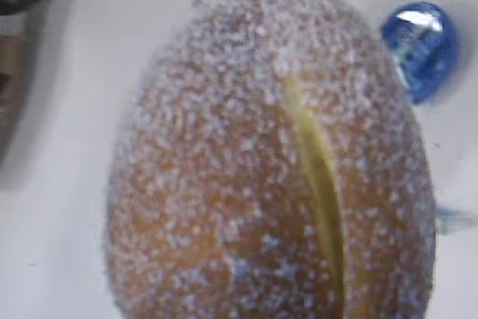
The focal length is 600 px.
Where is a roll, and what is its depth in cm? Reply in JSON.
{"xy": [270, 227], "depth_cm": 8.3}
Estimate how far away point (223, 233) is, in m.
0.083
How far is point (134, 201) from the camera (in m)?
0.089
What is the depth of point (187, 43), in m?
0.095
